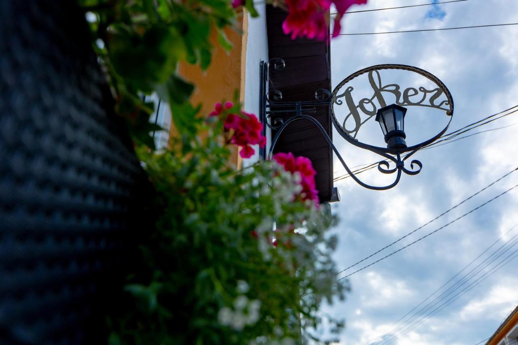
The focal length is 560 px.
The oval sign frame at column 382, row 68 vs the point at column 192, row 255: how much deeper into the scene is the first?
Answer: Approximately 2.32 m.
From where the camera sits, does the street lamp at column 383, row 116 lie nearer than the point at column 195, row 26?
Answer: No.
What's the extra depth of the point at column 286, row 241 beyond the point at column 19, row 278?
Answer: Approximately 0.35 m.
